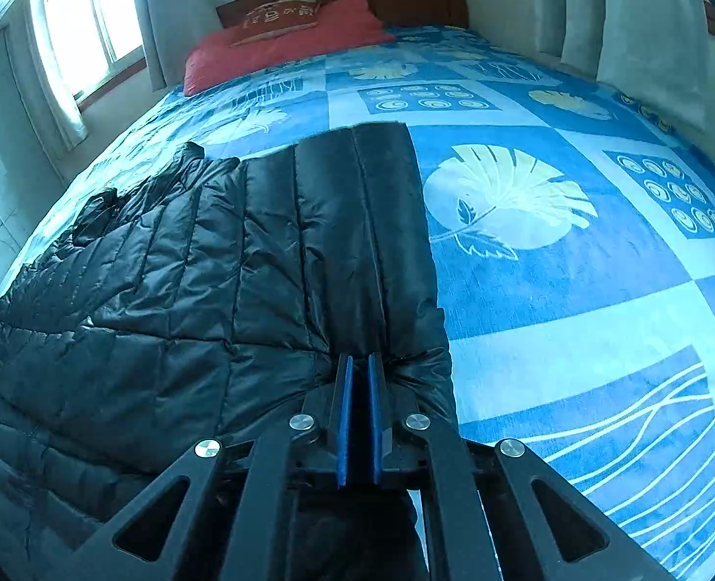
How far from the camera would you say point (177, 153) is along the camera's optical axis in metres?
0.268

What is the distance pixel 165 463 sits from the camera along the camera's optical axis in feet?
0.319

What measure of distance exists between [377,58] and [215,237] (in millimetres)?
701

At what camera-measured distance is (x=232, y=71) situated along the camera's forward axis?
30.98 inches

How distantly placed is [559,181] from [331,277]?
20.8 centimetres

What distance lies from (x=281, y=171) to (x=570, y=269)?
18.6 centimetres

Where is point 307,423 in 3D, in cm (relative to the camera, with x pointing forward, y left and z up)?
(7.4, 1.3, -3.5)

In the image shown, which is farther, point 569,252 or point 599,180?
point 599,180

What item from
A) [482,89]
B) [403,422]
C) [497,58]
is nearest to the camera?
[403,422]

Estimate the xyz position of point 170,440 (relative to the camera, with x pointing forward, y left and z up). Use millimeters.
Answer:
(101, 82, -65)

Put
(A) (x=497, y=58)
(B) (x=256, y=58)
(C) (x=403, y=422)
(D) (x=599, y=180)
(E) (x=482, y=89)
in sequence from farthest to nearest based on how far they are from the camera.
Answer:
(B) (x=256, y=58) → (A) (x=497, y=58) → (E) (x=482, y=89) → (D) (x=599, y=180) → (C) (x=403, y=422)

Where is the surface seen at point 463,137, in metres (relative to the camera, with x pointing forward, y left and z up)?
(0.253, -0.102, 0.148)

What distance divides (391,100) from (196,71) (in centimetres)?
102.0

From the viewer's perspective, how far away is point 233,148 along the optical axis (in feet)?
1.053

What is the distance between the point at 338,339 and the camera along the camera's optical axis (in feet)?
0.409

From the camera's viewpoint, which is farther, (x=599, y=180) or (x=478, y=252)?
(x=599, y=180)

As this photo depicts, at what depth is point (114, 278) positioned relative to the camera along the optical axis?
14.9 centimetres

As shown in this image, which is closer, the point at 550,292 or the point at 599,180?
the point at 550,292

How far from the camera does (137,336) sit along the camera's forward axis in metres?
0.124

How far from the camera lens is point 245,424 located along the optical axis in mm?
107

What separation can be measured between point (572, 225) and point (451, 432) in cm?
17.8

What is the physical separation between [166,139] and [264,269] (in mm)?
557

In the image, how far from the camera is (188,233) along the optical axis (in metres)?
0.161
